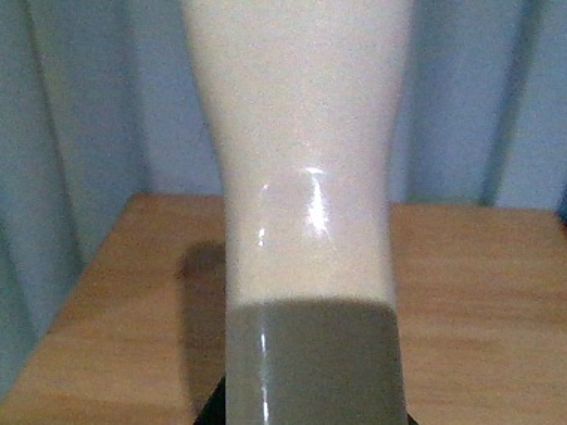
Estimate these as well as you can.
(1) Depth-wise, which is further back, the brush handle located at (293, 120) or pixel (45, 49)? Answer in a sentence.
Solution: The farther one is pixel (45, 49).
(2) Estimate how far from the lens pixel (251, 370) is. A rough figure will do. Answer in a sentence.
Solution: The camera is 72 millimeters from pixel (251, 370).
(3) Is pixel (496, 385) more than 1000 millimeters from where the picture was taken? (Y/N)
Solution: N
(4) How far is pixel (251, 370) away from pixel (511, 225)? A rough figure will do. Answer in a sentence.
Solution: They're about 612 millimeters apart.
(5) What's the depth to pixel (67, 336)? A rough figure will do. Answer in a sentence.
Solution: I'd estimate 500 millimeters.
